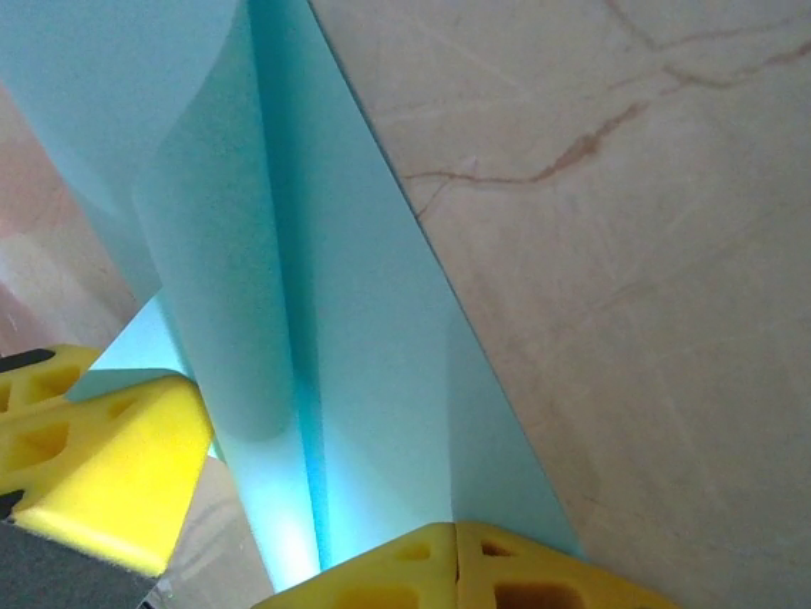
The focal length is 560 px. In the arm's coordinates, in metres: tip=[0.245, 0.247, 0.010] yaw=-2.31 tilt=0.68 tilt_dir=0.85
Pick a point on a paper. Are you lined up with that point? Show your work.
Paper: at (357, 400)
Going straight down, the gripper lands at: (464, 547)
Error right in the picture ≈ -0.021 m
Error up in the picture ≈ 0.021 m
Picture right, in the arm's axes = (cos(yaw), sin(yaw)) = (cos(-2.31), sin(-2.31)) = (-0.674, -0.739)
Picture up, in the arm's axes = (-sin(yaw), cos(yaw)) = (0.739, -0.674)
Move = error right · picture right + error up · picture up = -0.021 · (-0.674, -0.739) + 0.021 · (0.739, -0.674) = (0.030, 0.001) m
Target = tip + move = (0.245, 0.247) + (0.030, 0.001) = (0.275, 0.248) m
Length of the move = √(0.030² + 0.001²) = 0.030 m
Lined up (within 0.02 m)? 0.030 ≥ 0.02, so no
